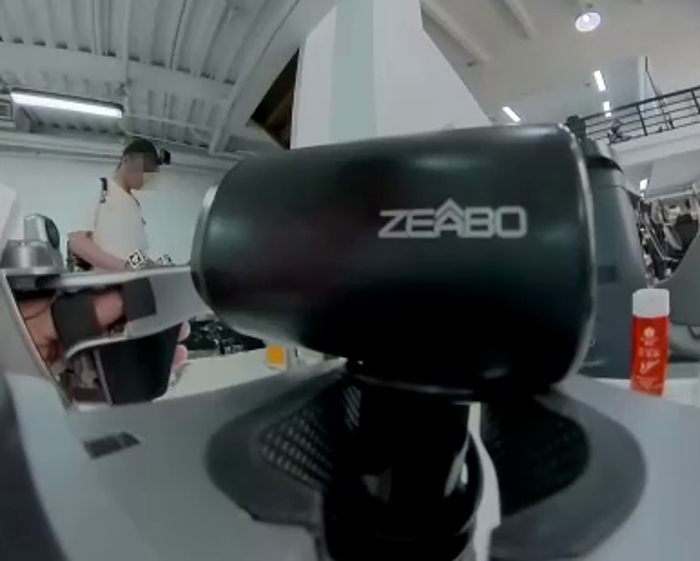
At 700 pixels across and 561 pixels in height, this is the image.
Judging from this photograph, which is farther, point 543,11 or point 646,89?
point 543,11

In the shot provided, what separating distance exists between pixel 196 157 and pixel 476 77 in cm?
629.6

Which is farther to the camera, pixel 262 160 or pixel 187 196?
pixel 187 196

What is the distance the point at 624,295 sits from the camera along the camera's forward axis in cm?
42.6

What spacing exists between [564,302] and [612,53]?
6920mm

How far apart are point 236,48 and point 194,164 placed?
1.873 metres

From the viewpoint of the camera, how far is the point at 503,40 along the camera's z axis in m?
4.056

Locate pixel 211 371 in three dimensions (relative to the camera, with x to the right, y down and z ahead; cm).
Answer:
(-42.8, 28.2, 84.3)

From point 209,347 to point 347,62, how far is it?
1422mm

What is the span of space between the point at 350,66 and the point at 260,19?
1.628 m

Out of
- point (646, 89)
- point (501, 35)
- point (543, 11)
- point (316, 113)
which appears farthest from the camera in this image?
point (501, 35)

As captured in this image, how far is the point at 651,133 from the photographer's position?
2625mm

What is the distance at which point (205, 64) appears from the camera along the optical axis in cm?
192.4

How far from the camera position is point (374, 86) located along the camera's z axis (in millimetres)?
556

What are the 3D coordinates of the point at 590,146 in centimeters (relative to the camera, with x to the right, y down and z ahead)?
(52.3, -28.5, 40.4)

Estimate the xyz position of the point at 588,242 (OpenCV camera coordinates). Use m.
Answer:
(0.056, -0.007, 0.049)

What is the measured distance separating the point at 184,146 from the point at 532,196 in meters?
4.268

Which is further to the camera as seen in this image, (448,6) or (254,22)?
(448,6)

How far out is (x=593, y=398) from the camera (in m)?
0.057

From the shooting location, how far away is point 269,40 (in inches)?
57.75

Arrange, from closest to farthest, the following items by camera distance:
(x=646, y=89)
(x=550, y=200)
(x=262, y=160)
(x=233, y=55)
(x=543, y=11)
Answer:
(x=550, y=200)
(x=262, y=160)
(x=233, y=55)
(x=646, y=89)
(x=543, y=11)

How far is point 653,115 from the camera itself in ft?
8.164

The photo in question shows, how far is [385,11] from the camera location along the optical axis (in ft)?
1.871
